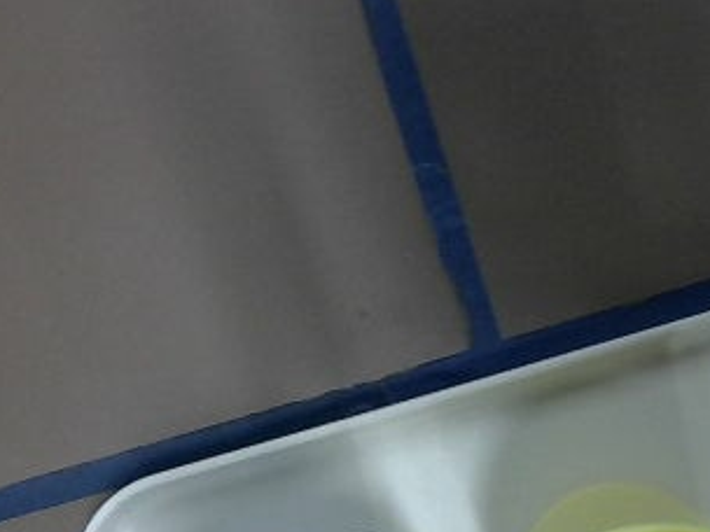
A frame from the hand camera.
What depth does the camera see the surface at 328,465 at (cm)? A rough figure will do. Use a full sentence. The depth of the surface at 328,465 is 31 centimeters.
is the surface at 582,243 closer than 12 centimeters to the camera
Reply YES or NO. NO
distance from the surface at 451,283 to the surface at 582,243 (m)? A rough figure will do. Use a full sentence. From the surface at 451,283 to the surface at 582,243 it is 0.04 meters.
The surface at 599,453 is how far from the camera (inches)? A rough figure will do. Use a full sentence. In this image, the depth of the surface at 599,453 is roughly 12 inches.
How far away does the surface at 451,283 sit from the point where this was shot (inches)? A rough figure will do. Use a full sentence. The camera is separated from the surface at 451,283 by 12 inches.
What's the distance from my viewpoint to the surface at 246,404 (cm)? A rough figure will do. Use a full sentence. The surface at 246,404 has a depth from the camera of 31 centimeters.
